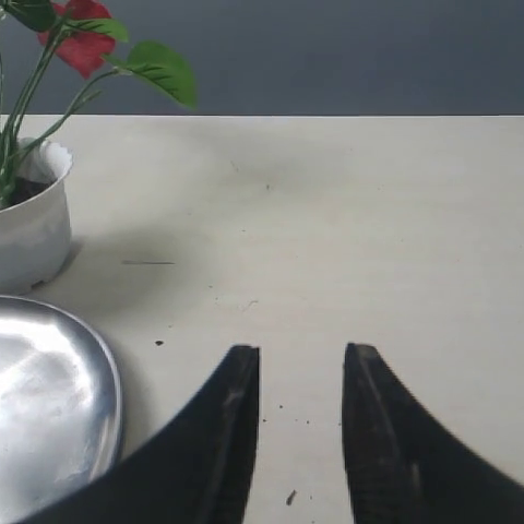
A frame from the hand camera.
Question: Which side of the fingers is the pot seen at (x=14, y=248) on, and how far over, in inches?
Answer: left 7.9 inches

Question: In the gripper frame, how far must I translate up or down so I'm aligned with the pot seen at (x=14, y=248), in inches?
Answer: down 2.6 inches

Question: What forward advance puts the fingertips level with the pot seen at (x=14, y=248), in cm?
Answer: 25.4 centimeters

